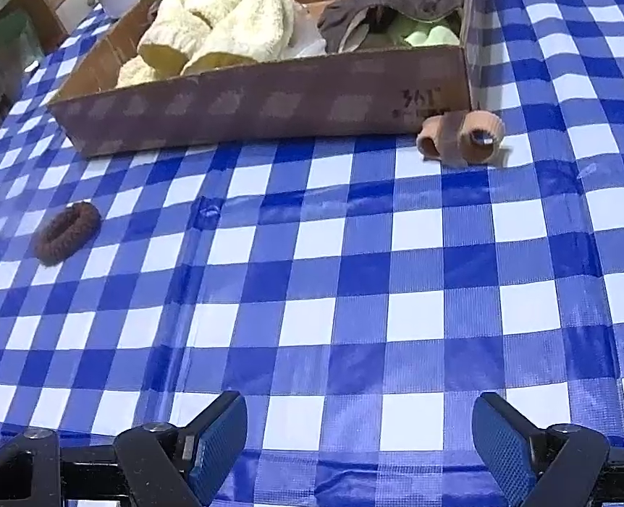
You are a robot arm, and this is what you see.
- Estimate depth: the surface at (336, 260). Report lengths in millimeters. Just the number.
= 295
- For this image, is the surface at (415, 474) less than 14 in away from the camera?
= Yes.
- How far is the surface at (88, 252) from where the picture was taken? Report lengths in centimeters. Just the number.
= 37
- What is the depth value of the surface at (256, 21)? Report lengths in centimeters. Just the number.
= 39
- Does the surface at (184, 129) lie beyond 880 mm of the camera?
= No.
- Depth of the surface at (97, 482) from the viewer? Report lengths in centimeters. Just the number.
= 8
